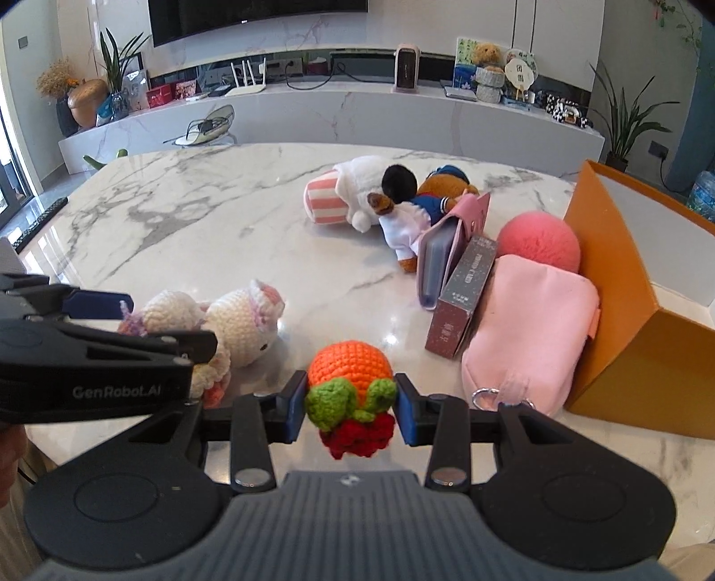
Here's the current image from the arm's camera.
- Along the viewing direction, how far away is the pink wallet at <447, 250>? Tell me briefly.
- 23.3 cm, roughly.
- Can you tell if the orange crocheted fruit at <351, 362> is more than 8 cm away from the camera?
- yes
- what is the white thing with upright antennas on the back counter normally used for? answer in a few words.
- providing wi-fi internet
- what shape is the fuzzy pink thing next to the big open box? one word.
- round
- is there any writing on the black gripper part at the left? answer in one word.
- yes
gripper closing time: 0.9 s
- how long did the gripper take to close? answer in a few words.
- 0.9 s
